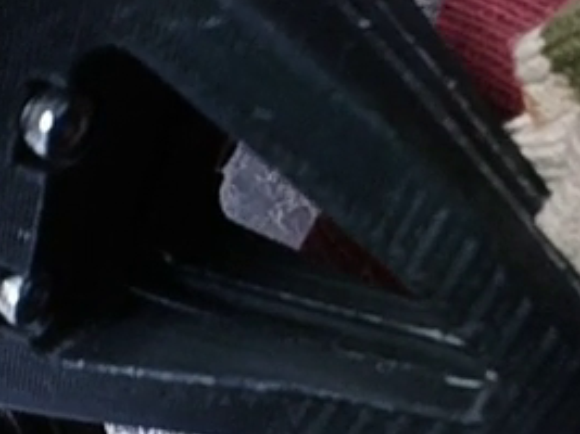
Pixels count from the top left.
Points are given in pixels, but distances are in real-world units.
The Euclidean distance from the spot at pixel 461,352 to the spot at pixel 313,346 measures 0.6 inches.
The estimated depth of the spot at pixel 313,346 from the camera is 3.0 inches.
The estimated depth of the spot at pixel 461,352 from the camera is 2.9 inches.
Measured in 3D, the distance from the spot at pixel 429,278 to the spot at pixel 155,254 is 1.5 inches.
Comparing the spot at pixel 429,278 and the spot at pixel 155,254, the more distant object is the spot at pixel 155,254.
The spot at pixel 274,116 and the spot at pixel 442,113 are 0.6 inches apart.
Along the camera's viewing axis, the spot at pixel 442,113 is 2.5 inches out.
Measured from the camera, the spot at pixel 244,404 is 2.9 inches away.
